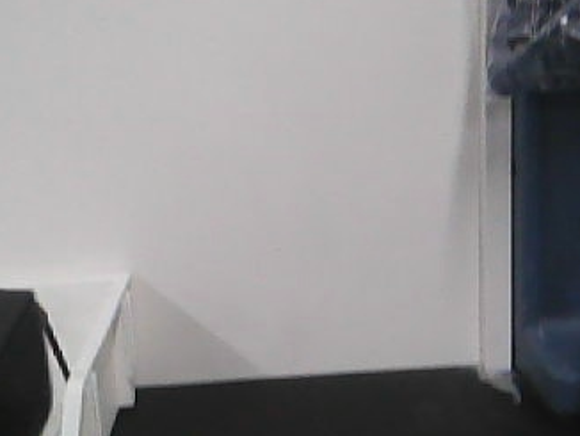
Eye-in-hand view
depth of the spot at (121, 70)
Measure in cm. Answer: around 74.0 cm
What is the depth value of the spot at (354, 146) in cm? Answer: around 76.8 cm
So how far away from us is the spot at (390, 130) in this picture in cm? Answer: around 76.3 cm
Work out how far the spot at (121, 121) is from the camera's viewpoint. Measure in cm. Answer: around 75.5 cm
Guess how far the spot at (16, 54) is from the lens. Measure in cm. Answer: around 73.4 cm
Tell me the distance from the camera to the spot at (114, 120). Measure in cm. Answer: around 75.5 cm
